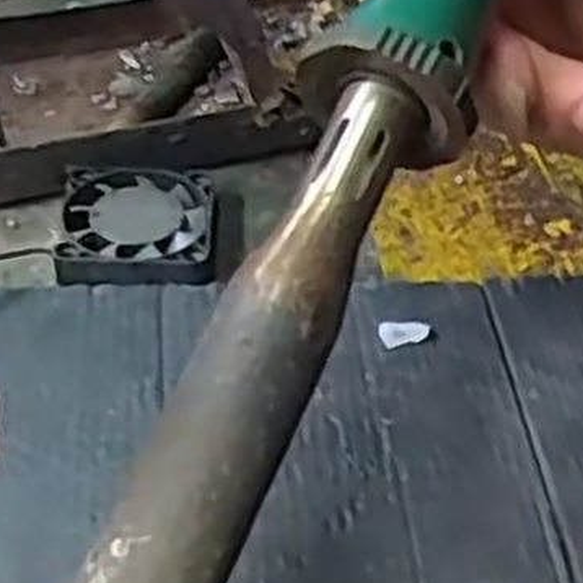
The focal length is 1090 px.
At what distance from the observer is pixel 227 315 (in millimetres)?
174

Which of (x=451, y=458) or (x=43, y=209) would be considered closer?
(x=451, y=458)

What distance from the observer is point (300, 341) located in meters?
0.172

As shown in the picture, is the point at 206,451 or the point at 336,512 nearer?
the point at 206,451

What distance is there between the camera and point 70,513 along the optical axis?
0.763ft

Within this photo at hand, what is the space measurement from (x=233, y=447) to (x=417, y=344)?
4.49 inches

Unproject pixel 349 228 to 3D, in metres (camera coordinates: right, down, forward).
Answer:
(0.010, -0.010, 0.183)

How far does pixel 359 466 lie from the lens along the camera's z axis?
24.2 cm

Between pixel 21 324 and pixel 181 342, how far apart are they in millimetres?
40

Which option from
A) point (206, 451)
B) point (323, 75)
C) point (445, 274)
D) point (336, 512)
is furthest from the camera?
point (445, 274)

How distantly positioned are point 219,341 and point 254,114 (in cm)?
15.4

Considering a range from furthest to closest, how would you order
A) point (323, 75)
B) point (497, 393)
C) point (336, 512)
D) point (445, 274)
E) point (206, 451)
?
point (445, 274)
point (497, 393)
point (336, 512)
point (323, 75)
point (206, 451)

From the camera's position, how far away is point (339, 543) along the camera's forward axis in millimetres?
229

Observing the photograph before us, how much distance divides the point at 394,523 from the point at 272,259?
3.22 inches

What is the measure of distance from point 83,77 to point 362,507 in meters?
0.186

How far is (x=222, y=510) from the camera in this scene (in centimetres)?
16.1

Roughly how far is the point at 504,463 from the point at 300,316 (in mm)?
92

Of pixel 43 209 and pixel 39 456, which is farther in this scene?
pixel 43 209

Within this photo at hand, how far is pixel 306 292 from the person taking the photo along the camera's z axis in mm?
174

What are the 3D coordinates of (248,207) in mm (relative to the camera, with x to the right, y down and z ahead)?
(-12, -24, 314)

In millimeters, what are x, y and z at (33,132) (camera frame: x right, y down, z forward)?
(-78, -48, 333)

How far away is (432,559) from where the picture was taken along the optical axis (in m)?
0.226

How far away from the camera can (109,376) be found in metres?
0.259
